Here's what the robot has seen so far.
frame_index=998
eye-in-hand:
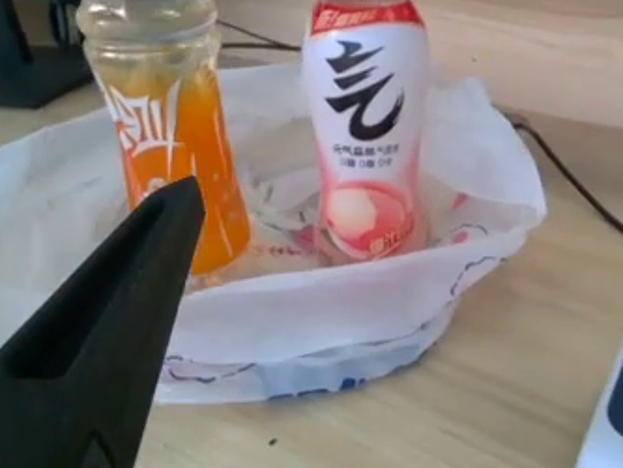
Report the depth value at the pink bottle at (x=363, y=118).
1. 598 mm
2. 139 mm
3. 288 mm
3

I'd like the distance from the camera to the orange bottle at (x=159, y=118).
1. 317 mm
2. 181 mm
1

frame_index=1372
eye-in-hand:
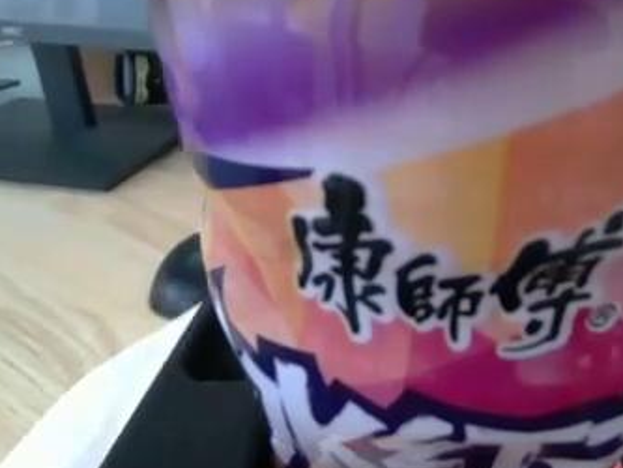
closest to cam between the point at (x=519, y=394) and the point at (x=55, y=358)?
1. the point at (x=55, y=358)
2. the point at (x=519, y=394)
2

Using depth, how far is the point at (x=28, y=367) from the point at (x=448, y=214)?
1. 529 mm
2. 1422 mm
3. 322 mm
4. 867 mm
3

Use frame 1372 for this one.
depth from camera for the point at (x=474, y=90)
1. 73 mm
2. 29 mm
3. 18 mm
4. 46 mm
4

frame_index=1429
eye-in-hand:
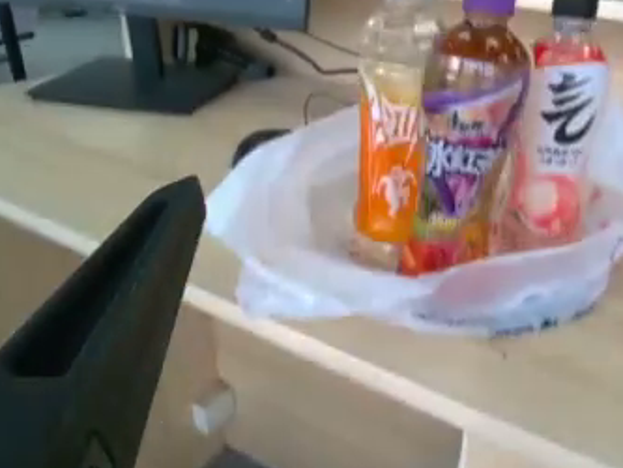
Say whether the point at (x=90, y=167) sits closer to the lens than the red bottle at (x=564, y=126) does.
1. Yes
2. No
2

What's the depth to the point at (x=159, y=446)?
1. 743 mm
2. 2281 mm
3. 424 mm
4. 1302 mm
4

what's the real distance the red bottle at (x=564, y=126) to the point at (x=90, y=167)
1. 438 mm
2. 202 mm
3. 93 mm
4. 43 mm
1

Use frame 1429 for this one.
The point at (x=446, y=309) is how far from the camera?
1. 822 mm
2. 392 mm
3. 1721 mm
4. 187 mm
2

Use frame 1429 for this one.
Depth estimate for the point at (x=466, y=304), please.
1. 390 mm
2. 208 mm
1

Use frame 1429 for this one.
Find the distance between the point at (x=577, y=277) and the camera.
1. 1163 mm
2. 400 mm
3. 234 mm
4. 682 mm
2

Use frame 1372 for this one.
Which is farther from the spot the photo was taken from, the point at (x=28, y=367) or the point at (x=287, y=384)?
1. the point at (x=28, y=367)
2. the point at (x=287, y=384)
1

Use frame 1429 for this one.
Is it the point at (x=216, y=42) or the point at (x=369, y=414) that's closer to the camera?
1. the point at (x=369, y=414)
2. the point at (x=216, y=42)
2

